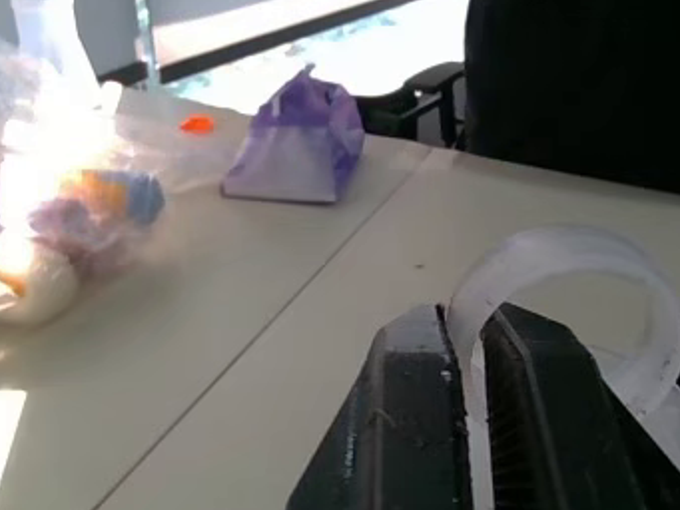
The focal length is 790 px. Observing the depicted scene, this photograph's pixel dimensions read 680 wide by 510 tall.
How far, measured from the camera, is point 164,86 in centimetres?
111.7

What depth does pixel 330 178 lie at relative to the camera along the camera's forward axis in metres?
0.63

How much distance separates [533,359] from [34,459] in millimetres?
370

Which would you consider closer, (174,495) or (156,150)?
(174,495)

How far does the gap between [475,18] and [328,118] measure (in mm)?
190

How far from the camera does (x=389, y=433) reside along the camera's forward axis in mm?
69

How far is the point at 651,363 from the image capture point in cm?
12.3

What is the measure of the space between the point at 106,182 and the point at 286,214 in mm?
148

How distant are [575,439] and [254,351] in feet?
1.35

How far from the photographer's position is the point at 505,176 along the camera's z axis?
700 millimetres

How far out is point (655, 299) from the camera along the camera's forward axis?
11.9cm

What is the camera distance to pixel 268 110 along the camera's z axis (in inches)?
24.40

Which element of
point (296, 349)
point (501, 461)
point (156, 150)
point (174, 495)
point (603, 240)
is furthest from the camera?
point (156, 150)

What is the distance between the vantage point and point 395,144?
75.1 centimetres

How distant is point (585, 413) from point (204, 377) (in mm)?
396

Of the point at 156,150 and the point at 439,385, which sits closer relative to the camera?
the point at 439,385

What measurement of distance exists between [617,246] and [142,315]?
421 mm

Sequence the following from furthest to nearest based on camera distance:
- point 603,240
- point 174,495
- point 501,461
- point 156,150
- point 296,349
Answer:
1. point 156,150
2. point 296,349
3. point 174,495
4. point 603,240
5. point 501,461

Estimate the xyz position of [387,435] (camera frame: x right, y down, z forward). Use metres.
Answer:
(0.004, 0.016, 0.069)

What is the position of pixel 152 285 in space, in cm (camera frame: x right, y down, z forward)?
(-12.4, 2.1, 53.0)

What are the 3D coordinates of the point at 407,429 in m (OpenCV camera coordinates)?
(0.006, 0.016, 0.070)

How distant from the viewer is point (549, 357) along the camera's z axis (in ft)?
0.26

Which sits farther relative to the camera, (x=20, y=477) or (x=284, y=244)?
(x=284, y=244)
